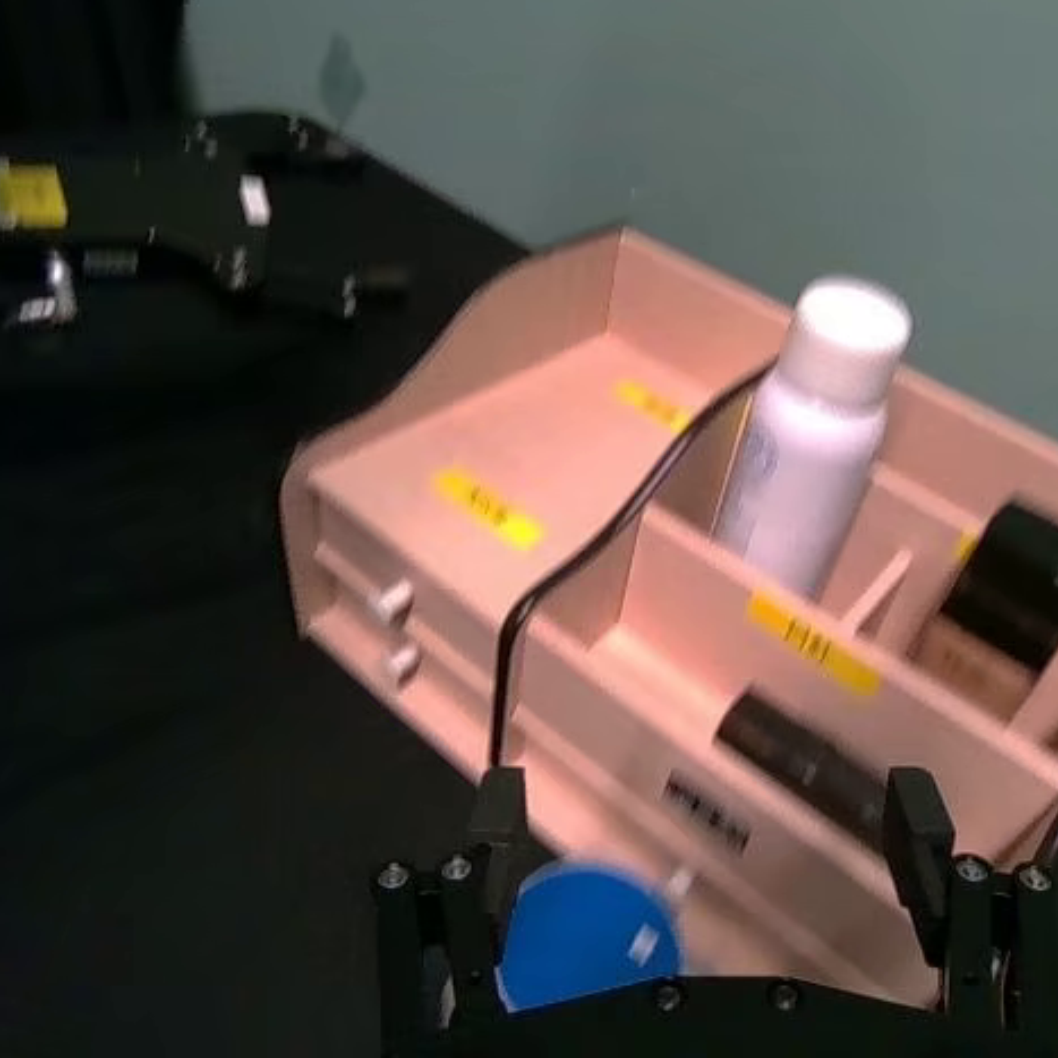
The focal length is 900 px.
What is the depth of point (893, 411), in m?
0.363
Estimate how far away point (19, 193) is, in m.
0.323
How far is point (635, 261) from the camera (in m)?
0.410
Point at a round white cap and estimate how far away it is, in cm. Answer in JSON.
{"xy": [848, 334], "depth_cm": 25.7}
